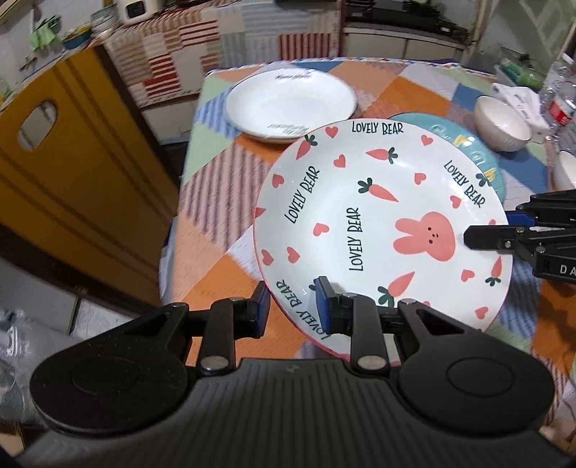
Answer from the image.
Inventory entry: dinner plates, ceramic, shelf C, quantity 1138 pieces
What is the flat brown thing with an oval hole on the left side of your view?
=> It looks like a wooden door or panel with an oval cut-out.
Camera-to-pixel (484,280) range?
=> 0.159 m.
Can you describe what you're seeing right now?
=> My black gripper is at a white plate decorated with a pink rabbit, carrots and hearts, above a table with a colourful patchwork cloth and other dishes.
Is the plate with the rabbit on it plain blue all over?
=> No, it's mostly white.
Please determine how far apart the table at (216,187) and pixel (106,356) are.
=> It comes to 0.296 m.
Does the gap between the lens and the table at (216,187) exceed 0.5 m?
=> no
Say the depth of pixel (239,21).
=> The depth is 0.939 m.
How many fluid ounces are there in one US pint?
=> One US pint contains 16 US fluid ounces.
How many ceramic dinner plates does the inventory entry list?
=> 1138 pieces
